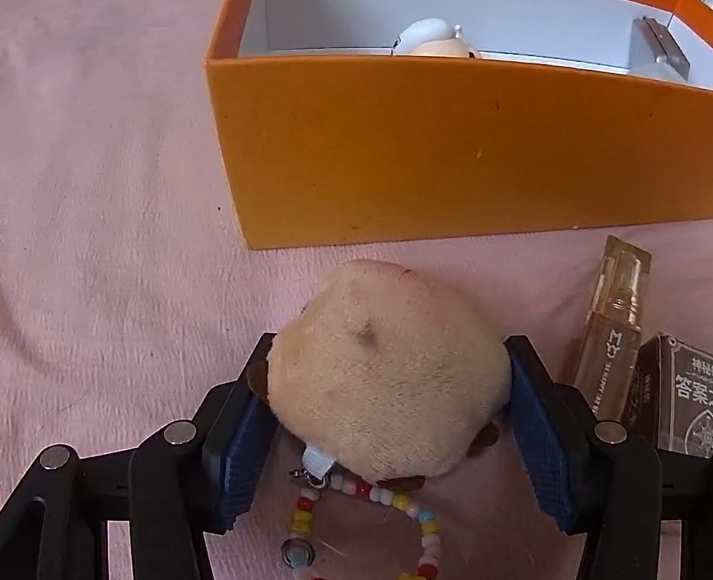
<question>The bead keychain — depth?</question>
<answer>About 0.096 m.</answer>
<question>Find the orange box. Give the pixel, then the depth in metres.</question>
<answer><511, 152>, 0.109 m</answer>
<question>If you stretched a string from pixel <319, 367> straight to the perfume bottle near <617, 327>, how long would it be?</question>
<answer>About 0.083 m.</answer>
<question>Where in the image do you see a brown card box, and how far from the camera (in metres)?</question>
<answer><704, 396>, 0.099 m</answer>
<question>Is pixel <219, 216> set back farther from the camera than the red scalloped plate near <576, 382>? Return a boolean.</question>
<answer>No red scalloped plate in this image.</answer>
